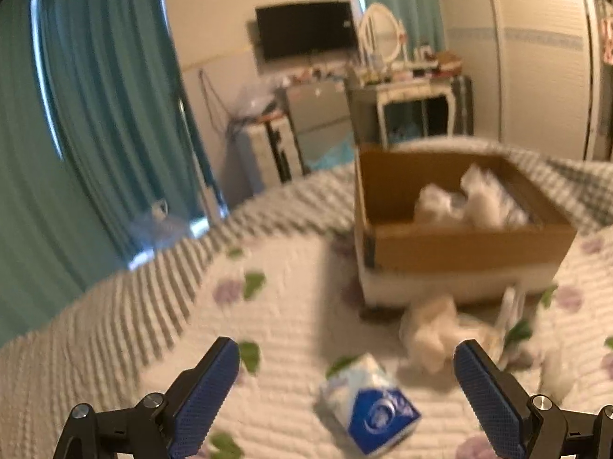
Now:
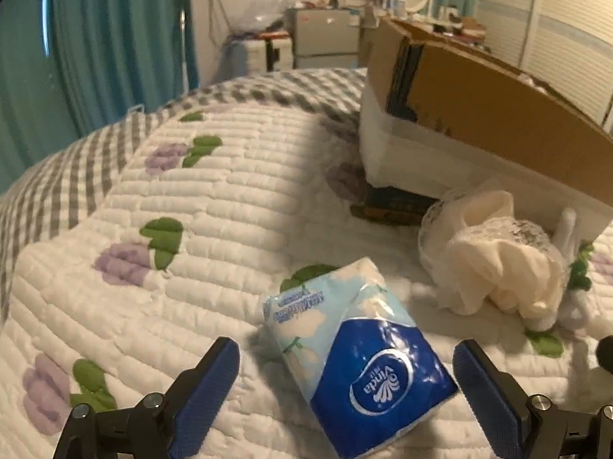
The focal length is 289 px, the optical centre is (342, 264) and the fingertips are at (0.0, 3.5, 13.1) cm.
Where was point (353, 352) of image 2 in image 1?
[364, 404]
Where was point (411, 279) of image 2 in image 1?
[399, 355]
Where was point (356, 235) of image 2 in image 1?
[365, 334]
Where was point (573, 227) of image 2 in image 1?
[513, 301]
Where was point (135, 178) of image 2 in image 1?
[209, 309]
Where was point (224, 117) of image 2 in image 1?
[261, 253]
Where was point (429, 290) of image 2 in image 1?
[409, 361]
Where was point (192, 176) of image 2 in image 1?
[253, 307]
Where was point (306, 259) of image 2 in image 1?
[337, 355]
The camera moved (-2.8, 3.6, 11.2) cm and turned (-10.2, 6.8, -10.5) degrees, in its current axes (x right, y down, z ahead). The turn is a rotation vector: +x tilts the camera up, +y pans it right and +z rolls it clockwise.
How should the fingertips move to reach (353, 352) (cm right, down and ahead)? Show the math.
Same point in image 1: (364, 404)
Lens distortion: significant, but it mostly cancels in the depth
Corrected for the turn = (364, 404) rotated by (10.2, -6.8, 10.5) degrees = (310, 344)
Parallax in x = 310 - 353 = -43 px
Pixels from centre = 310 - 342 = -32 px
Depth = (focal length * move right - pixels from centre * move ahead) / parallax = (289 * (-2.8) - (-32) * 11.2) / (-43) = (-809.2 - (-358.4)) / (-43) = -450.8 / (-43) = 10.5 cm
Right of the camera = (x - centre x) * depth / focal length = (353 - 342) * 10.5 / 289 = 0.4 cm
Down from the camera = (y - centre y) * depth / focal length = (352 - 264) * 10.5 / 289 = 3.2 cm
Offset = (right, down, depth) - fingertips = (0.4, 3.2, 10.5) - (0.0, 3.5, 13.1) = (0.4, -0.3, -2.6) cm
Between the fingers? yes
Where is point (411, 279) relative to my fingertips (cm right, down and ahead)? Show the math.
Same point in image 1: (399, 355)
Lens distortion: small
Corrected for the turn = (399, 355) rotated by (10.2, -6.8, 10.5) degrees = (351, 306)
Parallax in x = 351 - 411 = -60 px
Pixels from centre = 351 - 342 = 9 px
Depth = (focal length * move right - pixels from centre * move ahead) / parallax = (289 * (-2.8) - 9 * 11.2) / (-60) = (-809.2 - 100.8) / (-60) = -910 / (-60) = 15.2 cm
Right of the camera = (x - centre x) * depth / focal length = (411 - 342) * 15.2 / 289 = 3.6 cm
Down from the camera = (y - centre y) * depth / focal length = (279 - 264) * 15.2 / 289 = 0.8 cm
Offset = (right, down, depth) - fingertips = (3.6, 0.8, 15.2) - (0.0, 3.5, 13.1) = (3.6, -2.7, 2.1) cm
Between the fingers? no
